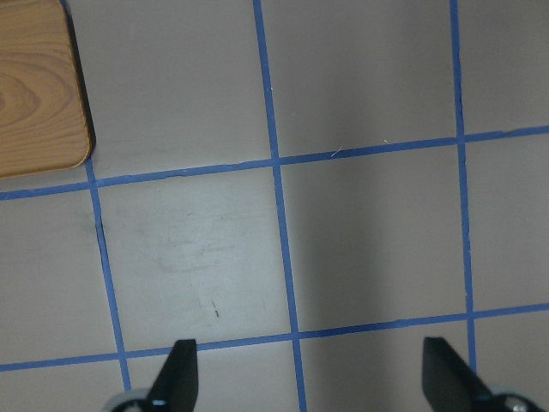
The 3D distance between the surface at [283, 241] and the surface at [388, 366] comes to 23 cm.
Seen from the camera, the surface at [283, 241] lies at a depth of 53 cm.
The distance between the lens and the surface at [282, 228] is 53 cm.
